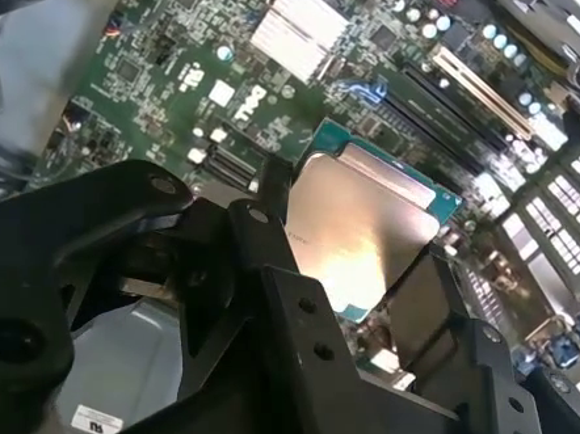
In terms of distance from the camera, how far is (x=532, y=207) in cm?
34.8

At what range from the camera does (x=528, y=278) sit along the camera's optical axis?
1.034ft

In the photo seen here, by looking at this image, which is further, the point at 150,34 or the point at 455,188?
the point at 455,188

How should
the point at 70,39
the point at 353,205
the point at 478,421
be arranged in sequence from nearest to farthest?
the point at 478,421 → the point at 353,205 → the point at 70,39

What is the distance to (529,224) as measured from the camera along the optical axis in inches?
13.42

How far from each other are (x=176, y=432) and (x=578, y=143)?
0.356 metres

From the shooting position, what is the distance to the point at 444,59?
1.006 feet

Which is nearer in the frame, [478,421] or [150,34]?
[478,421]

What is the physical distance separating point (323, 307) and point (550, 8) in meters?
0.192

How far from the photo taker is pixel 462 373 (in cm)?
10.1

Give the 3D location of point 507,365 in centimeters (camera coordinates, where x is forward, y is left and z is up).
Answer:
(10.5, -4.6, -3.1)

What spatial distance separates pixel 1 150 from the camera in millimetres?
380

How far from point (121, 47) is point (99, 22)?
24mm

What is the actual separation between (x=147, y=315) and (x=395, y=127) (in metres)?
0.244

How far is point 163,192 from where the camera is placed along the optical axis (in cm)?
10.5

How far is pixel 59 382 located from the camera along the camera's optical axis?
0.064m

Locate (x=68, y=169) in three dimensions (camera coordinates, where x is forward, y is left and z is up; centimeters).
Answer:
(36.8, 15.0, 3.2)

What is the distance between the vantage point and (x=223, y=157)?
1.167 feet

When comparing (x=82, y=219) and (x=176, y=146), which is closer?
(x=82, y=219)

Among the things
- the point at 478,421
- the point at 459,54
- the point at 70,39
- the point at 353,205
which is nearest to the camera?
the point at 478,421

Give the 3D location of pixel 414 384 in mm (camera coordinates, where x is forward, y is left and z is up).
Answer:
(121, -30, -40)

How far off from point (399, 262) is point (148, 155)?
0.832 ft

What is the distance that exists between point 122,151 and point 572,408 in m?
0.322
